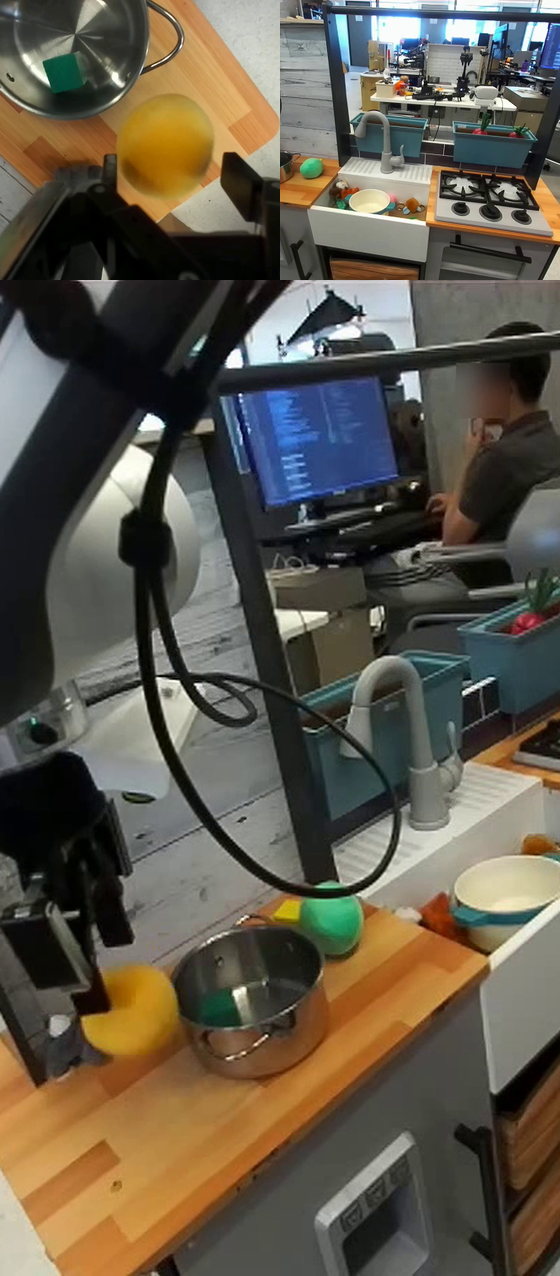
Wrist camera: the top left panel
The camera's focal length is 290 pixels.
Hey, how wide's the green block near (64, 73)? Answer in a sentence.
A gripper closing on the green block near (64, 73) needs an opening of about 3 centimeters.
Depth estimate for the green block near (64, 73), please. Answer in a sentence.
The z-distance from the camera to the green block near (64, 73) is 25 centimeters.
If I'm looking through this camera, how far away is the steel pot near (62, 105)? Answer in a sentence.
From the lens, the steel pot near (62, 105) is about 25 centimeters away.
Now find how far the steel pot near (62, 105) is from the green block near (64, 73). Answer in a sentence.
The distance separating the green block near (64, 73) and the steel pot near (62, 105) is roughly 3 centimeters.
